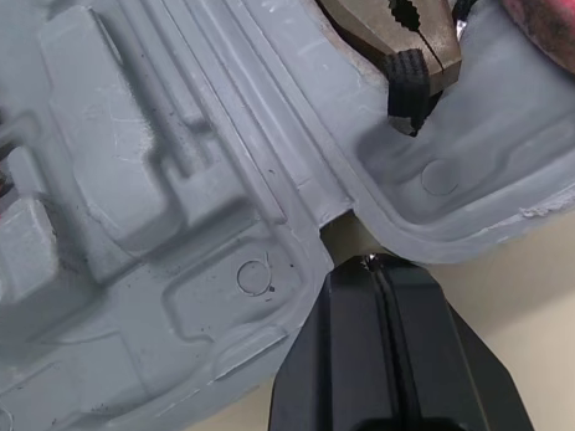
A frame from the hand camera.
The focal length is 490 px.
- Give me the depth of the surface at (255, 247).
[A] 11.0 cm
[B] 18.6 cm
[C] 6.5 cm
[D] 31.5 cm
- [A] 11.0 cm
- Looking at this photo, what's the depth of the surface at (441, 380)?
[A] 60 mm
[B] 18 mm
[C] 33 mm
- [A] 60 mm
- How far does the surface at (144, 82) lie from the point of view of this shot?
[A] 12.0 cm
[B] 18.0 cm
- [A] 12.0 cm
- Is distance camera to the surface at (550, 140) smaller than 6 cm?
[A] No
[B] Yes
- [A] No
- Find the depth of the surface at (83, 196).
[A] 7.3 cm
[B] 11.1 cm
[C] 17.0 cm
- [B] 11.1 cm
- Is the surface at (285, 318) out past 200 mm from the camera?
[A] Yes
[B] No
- [B] No
